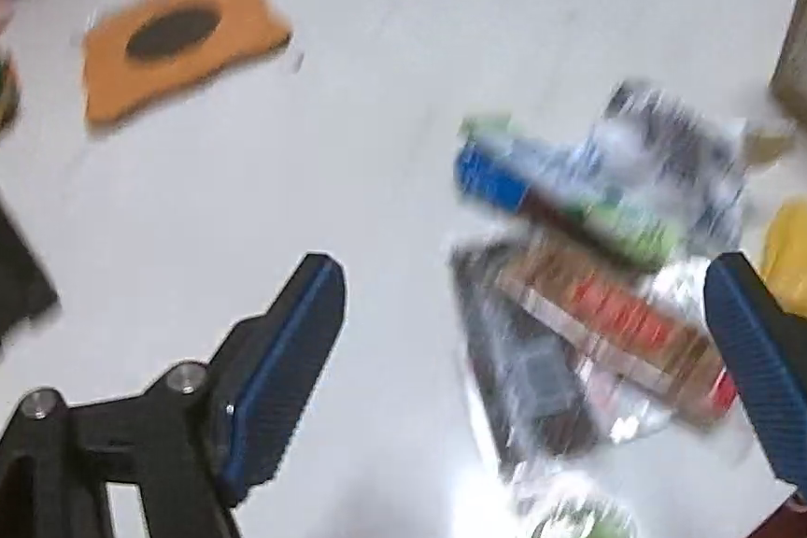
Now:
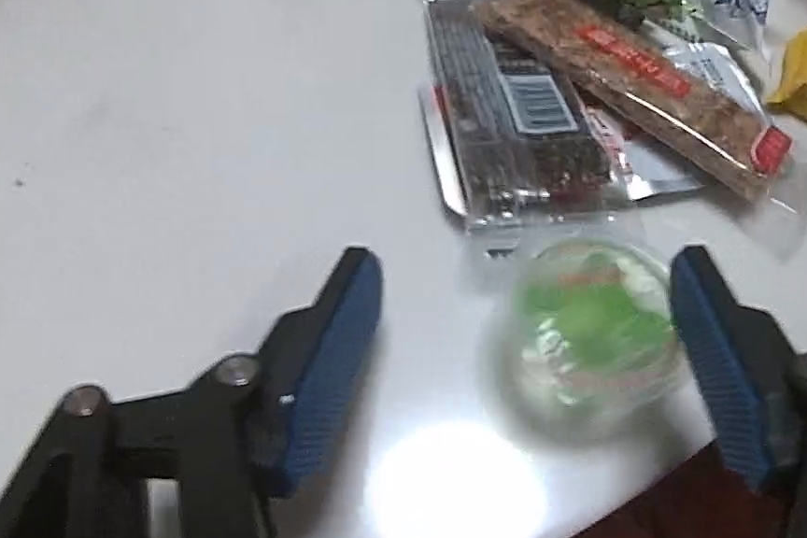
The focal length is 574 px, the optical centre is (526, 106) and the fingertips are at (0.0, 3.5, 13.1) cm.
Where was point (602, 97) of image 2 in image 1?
[596, 356]
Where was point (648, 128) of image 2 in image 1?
[632, 375]
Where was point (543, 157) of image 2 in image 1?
[548, 426]
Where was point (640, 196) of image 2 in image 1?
[622, 439]
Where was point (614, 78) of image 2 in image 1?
[605, 339]
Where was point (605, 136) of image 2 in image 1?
[597, 392]
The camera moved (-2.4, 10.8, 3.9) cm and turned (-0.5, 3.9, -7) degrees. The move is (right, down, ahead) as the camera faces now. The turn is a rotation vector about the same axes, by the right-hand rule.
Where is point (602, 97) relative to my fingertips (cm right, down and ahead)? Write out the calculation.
Same point in image 1: (596, 356)
Lens distortion: too large to triangulate
Depth by eye ≈ 18.7 cm
Right of the camera = (x - centre x) × depth / focal length = (602 - 526) × 18.7 / 574 = 2.5 cm
Down from the camera = (y - centre y) × depth / focal length = (97 - 106) × 18.7 / 574 = -0.3 cm
Offset = (right, down, depth) - fingertips = (2.5, -0.3, 18.7) - (0.0, 3.5, 13.1) = (2.5, -3.8, 5.6) cm
Between the fingers? no
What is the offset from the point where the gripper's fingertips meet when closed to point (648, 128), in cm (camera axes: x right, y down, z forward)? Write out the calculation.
Same point in image 1: (632, 375)
Lens distortion: too large to triangulate
Depth by eye ≈ 18.1 cm
Right of the camera = (x - centre x) × depth / focal length = (648 - 526) × 18.1 / 574 = 3.8 cm
Down from the camera = (y - centre y) × depth / focal length = (128 - 106) × 18.1 / 574 = 0.7 cm
Offset = (right, down, depth) - fingertips = (3.8, 0.7, 18.1) - (0.0, 3.5, 13.1) = (3.8, -2.8, 5.0) cm
Between the fingers? no
